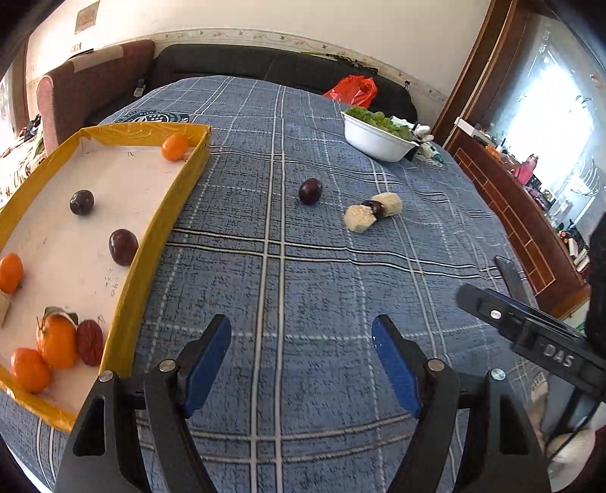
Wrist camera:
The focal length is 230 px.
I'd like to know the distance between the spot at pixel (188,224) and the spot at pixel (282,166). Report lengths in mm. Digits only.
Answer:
149
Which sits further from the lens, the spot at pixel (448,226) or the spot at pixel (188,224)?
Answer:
spot at pixel (448,226)
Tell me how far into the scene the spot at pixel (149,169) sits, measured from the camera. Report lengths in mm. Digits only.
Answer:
220
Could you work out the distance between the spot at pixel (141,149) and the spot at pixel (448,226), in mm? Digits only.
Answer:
467
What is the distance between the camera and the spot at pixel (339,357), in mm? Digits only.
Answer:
155
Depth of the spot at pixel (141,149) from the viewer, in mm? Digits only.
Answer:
237
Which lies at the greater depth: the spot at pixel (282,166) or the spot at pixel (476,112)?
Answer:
spot at pixel (476,112)
